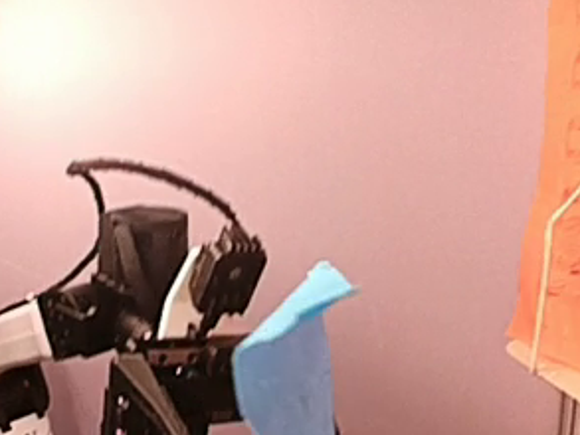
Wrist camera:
- Estimate depth: the spot at (495, 32).
A. 909 millimetres B. 513 millimetres C. 290 millimetres D. 164 millimetres
- A.
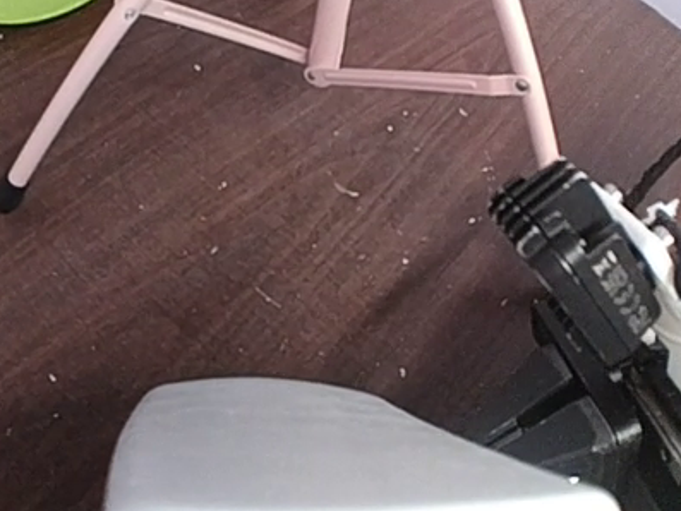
- Estimate depth: the spot at (512, 282).
A. 367 millimetres B. 243 millimetres C. 555 millimetres D. 838 millimetres
- A.
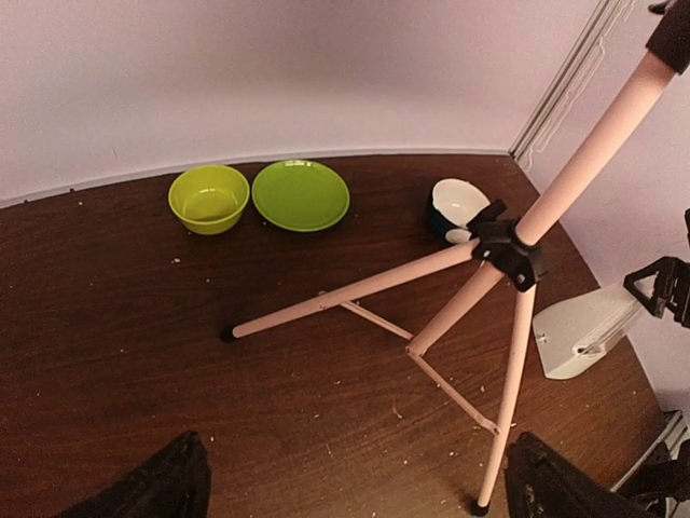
- Estimate depth: the spot at (123, 272).
A. 920 millimetres B. 421 millimetres C. 4394 millimetres D. 2010 millimetres
- B.
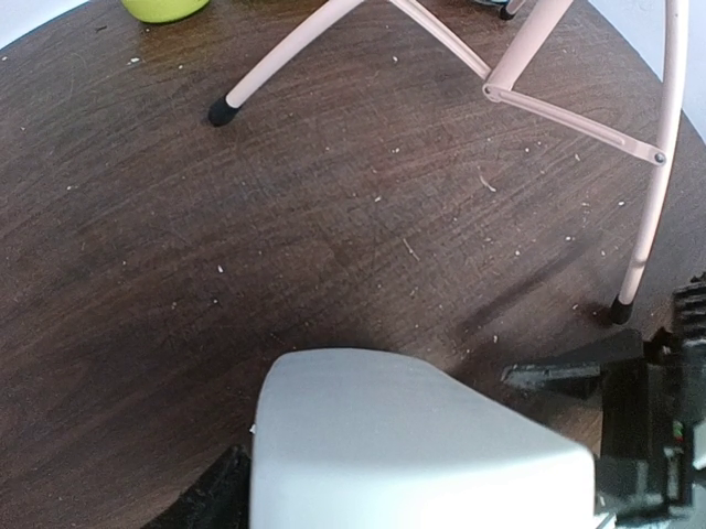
- Estimate depth: the spot at (554, 368).
A. 353 millimetres B. 163 millimetres
- B.
